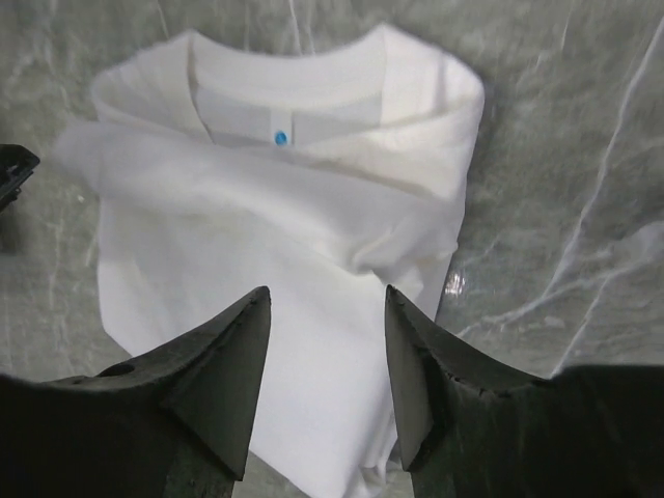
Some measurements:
* **the spot at pixel (372, 160) camera distance:** 0.21 meters.
* **far object the spot at pixel (55, 173) vs the spot at pixel (328, 148):** The spot at pixel (55, 173).
* **the spot at pixel (337, 212) z-depth:** 0.18 meters.
* **the spot at pixel (282, 327) depth estimate:** 0.25 meters.
* **distance from camera to the spot at pixel (18, 65):** 0.35 meters.
